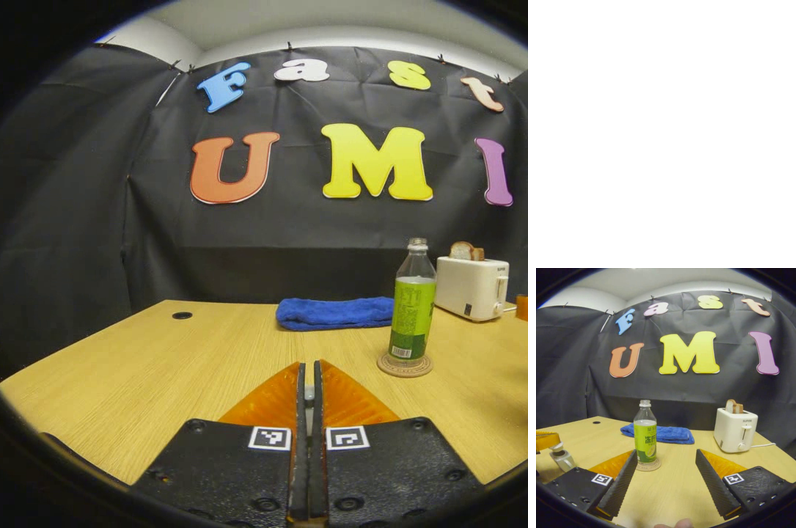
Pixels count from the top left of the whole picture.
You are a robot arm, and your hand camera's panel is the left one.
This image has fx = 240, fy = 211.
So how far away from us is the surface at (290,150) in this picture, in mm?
656 millimeters

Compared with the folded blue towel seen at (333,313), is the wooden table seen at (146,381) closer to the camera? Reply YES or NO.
YES

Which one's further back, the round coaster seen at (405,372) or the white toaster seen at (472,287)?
the white toaster

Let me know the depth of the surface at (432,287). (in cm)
24.4 centimeters

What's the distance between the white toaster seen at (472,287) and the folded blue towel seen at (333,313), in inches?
13.2 inches

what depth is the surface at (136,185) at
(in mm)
761 millimeters

